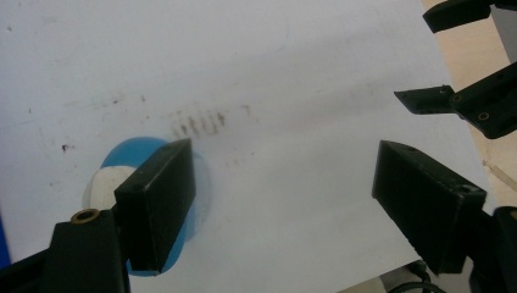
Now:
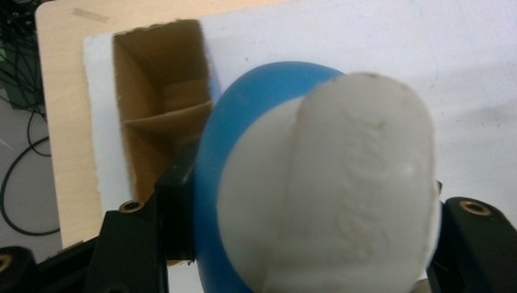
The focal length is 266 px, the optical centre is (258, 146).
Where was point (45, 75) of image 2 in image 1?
out of view
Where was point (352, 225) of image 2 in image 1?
moved
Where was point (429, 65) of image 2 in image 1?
[277, 22]
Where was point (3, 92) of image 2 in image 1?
out of view
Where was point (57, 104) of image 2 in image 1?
out of view
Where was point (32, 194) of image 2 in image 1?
out of view
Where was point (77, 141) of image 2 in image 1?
out of view
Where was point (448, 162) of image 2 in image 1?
[308, 151]
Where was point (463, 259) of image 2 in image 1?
on the gripper
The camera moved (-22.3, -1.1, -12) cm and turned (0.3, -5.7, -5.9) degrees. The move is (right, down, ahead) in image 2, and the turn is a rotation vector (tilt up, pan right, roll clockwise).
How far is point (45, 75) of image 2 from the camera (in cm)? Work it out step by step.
Match in image 1: out of view, so can't triangulate
Depth ≈ 47.2 cm
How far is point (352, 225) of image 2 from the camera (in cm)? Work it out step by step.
Match in image 1: it moved, so can't triangulate
Depth ≈ 5.6 cm
